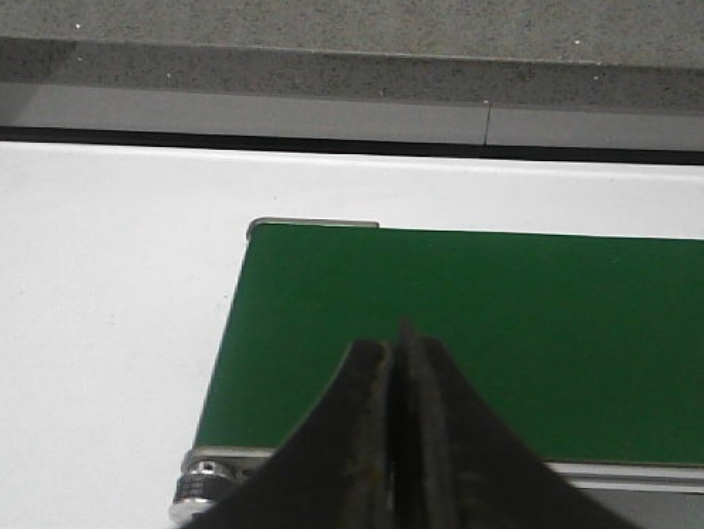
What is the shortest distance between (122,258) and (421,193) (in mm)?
228

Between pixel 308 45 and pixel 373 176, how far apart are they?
0.115 meters

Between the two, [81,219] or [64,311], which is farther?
[81,219]

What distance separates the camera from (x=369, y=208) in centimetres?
53.8

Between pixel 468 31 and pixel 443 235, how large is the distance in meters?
0.216

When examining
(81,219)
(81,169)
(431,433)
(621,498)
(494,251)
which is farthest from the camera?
(81,169)

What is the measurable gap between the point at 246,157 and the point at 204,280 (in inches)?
5.64

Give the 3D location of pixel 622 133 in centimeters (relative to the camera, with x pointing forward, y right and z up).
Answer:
(56.1, 22.5, 10.9)

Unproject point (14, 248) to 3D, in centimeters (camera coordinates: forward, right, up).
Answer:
(50.7, -23.6, 1.2)

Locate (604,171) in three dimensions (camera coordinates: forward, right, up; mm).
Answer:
(567, 211, 77)

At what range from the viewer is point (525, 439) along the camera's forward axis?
0.318 meters

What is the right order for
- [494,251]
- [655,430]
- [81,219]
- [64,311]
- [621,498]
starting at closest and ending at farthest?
[655,430] → [621,498] → [494,251] → [64,311] → [81,219]

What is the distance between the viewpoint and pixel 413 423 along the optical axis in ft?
0.336

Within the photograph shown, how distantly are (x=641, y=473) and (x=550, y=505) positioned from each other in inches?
10.71

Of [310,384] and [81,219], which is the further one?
[81,219]

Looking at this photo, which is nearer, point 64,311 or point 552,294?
point 552,294

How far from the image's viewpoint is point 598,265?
0.394m

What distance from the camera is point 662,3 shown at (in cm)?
58.0

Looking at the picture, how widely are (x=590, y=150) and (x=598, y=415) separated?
1.033 feet

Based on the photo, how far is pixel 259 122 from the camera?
579 mm

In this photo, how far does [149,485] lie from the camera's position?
379 millimetres

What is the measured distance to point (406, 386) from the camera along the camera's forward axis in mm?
111

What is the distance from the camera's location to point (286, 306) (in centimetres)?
37.8
